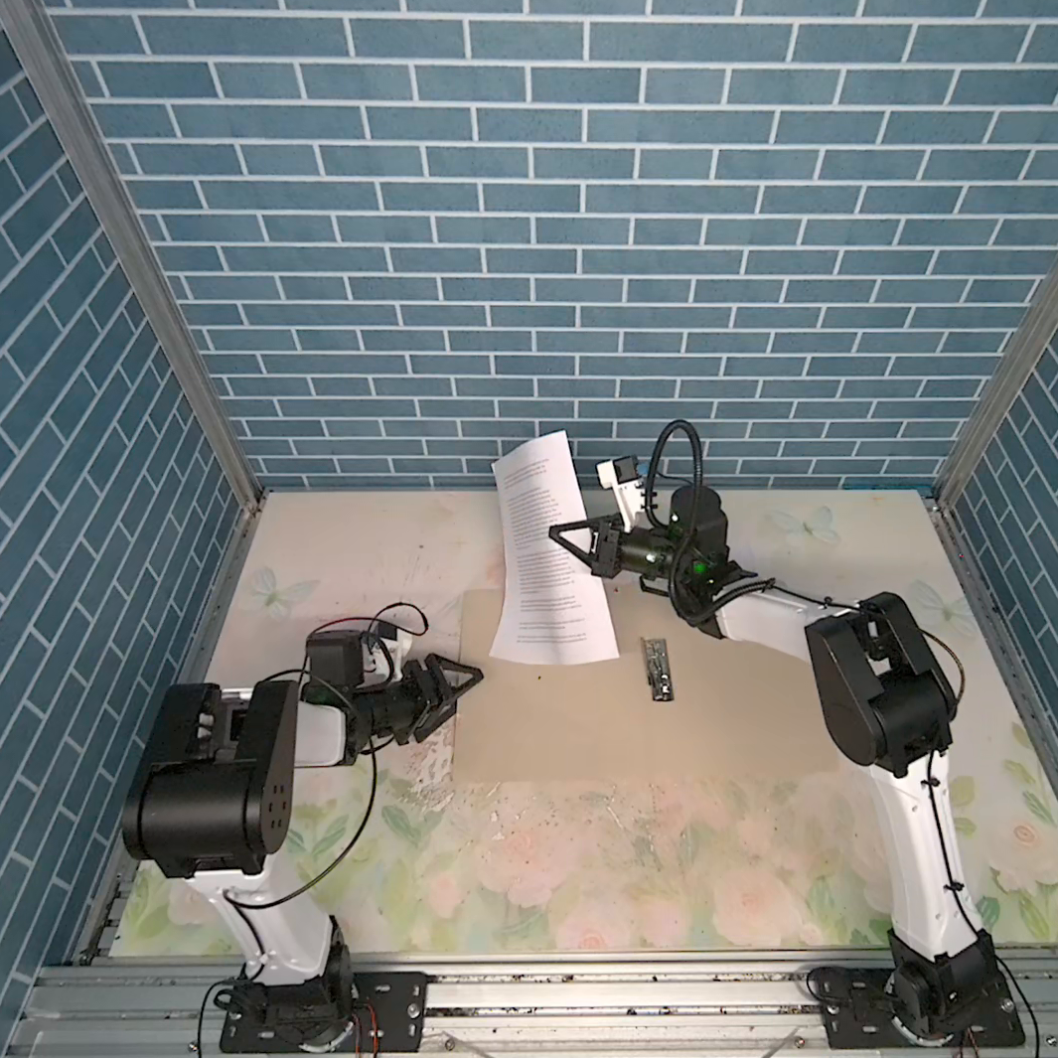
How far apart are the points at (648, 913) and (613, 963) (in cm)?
6.3
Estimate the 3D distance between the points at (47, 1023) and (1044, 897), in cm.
109.0
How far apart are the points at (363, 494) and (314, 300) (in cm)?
35.5
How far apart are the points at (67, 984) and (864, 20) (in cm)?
132.2
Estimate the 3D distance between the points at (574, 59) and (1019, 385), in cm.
78.1
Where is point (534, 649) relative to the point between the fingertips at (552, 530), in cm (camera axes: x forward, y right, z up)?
6.9, -2.7, -16.2
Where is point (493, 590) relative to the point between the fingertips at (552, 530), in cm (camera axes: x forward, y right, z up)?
16.4, -9.5, -8.5
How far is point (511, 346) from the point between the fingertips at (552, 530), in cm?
30.3
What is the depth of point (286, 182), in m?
0.887
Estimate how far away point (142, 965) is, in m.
0.806
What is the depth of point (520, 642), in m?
1.043
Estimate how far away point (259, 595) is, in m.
1.105
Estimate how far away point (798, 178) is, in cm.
88.5
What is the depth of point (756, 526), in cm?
121.9
